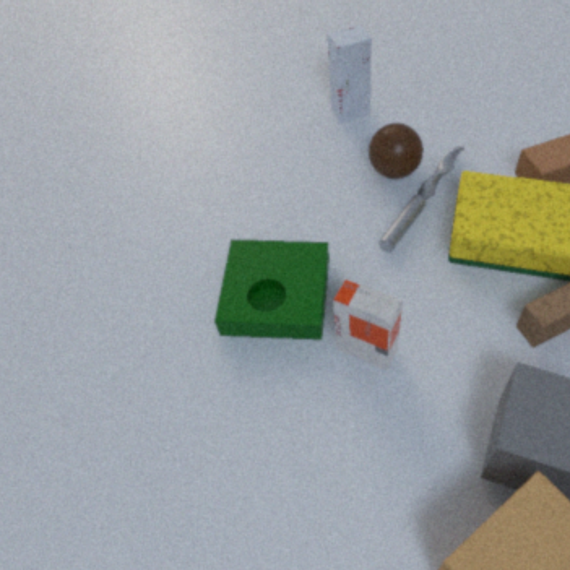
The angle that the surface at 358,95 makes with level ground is 90°.
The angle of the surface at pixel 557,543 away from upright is 90°.
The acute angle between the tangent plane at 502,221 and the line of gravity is 90°.
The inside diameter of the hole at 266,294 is 2.4 centimetres.
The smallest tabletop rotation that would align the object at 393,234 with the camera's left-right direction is 54°.
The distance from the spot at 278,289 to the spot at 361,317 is 8.3 centimetres.
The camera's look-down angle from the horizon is 55°.
